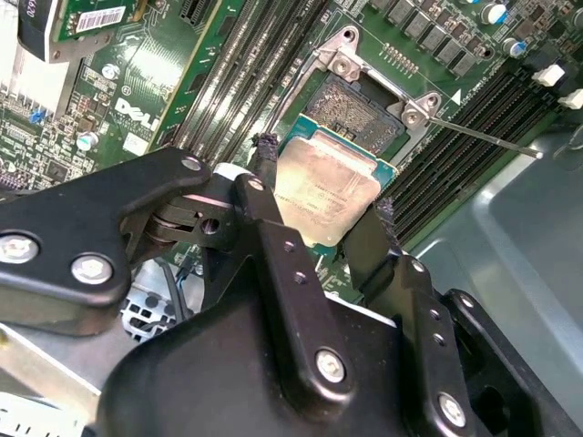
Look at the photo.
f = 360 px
Pixel (35, 200) appears at a camera distance of 7 centimetres.
In this image, the depth of pixel (335, 346) is roughly 7 centimetres.
Measured from the camera, pixel (76, 140) sits behind pixel (230, 323) by 14 centimetres.
The actual distance between pixel (386, 37) and pixel (122, 195) is close to 15 centimetres.
